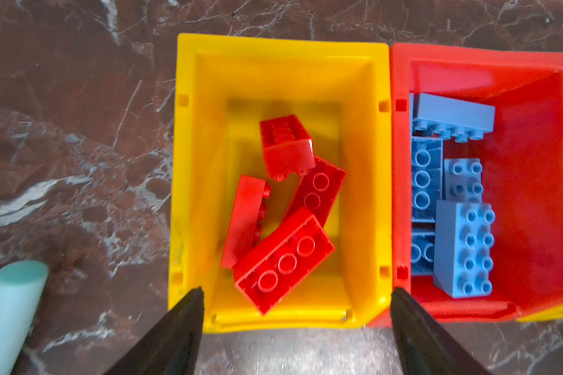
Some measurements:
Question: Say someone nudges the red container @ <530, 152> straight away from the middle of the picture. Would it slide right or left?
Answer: right

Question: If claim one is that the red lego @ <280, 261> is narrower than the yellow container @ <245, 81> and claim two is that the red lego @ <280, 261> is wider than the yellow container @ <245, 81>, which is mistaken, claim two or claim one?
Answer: claim two

